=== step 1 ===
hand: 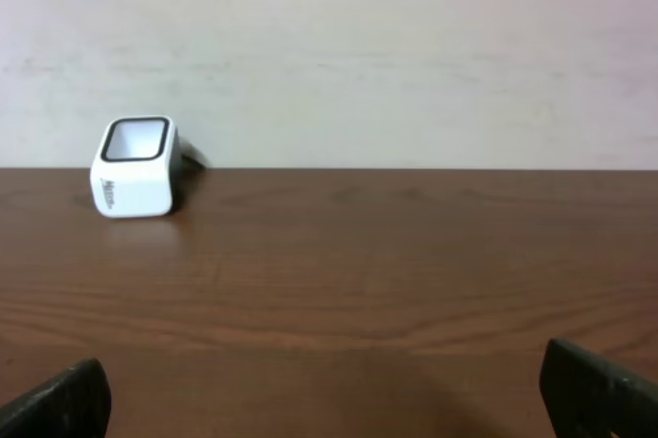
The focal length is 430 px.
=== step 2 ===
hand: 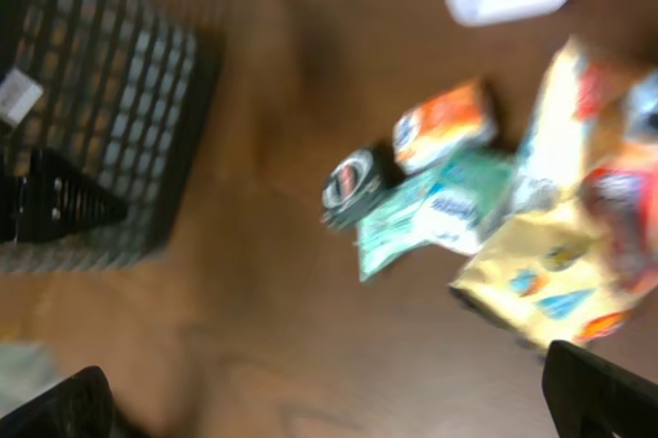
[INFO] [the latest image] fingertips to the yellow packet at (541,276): 18.5 centimetres
